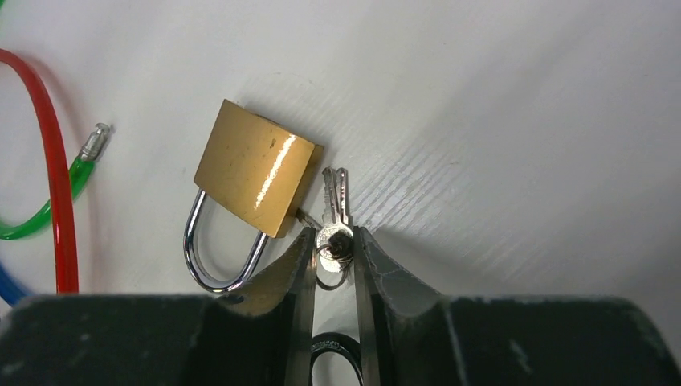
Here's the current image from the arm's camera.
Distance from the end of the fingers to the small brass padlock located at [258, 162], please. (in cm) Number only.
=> 5.3
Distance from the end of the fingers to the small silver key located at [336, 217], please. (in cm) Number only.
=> 1.6
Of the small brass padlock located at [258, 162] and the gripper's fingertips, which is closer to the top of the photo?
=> the small brass padlock located at [258, 162]
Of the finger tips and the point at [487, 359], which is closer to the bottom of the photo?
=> the point at [487, 359]
